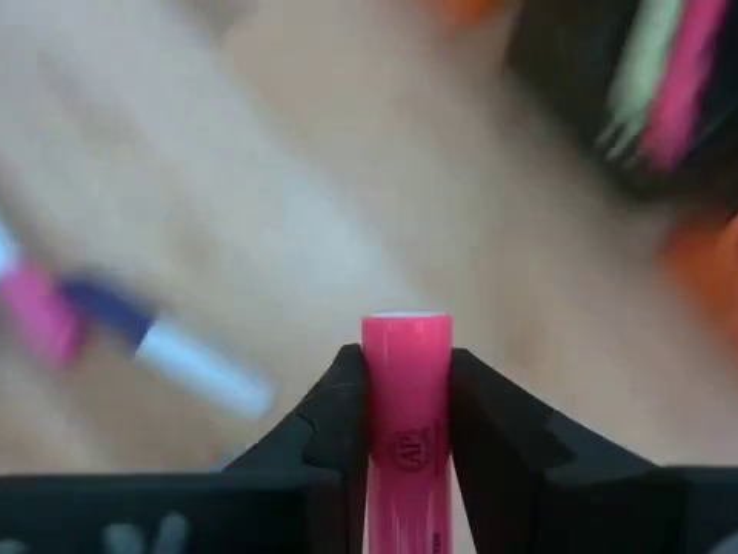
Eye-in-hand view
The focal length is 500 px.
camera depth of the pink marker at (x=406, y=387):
3.6 inches
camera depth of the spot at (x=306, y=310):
7.8 inches
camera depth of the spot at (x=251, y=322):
7.6 inches
